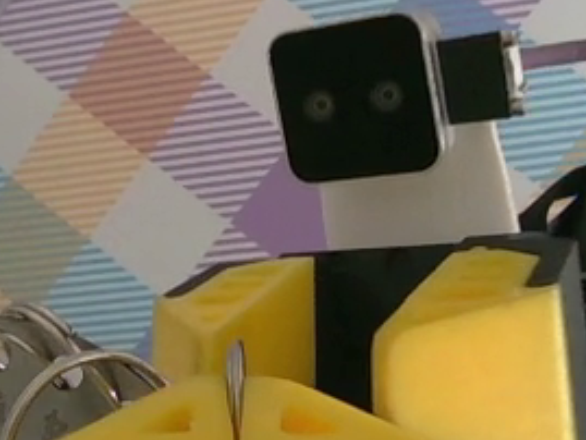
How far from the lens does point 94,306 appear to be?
74.2 centimetres

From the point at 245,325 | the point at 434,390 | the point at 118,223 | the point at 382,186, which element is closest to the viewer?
the point at 434,390

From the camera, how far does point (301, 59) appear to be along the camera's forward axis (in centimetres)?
22.1

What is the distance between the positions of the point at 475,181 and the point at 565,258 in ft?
0.179

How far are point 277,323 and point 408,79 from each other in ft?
0.241

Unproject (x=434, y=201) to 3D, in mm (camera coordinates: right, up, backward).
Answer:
(36, 5, -223)

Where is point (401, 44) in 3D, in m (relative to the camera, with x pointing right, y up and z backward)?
(0.027, 0.044, -0.213)

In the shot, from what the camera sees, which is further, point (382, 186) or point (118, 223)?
point (118, 223)

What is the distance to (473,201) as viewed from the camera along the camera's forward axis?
220 millimetres

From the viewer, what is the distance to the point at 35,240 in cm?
73.7

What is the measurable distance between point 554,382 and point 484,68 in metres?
0.096

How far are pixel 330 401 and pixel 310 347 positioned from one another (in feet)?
0.366

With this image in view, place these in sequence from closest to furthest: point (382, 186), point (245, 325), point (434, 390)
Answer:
point (434, 390) → point (245, 325) → point (382, 186)

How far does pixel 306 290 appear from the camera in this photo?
0.197 meters

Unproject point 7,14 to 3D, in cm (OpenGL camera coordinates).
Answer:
(-24.5, 17.5, -70.4)

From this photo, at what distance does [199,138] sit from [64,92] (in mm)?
124

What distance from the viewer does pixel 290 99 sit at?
22.4 centimetres

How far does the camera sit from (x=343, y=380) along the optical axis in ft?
0.698

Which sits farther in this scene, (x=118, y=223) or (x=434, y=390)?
(x=118, y=223)

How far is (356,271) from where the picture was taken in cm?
21.6

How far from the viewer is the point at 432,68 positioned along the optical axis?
0.700ft

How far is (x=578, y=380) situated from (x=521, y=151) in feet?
1.829
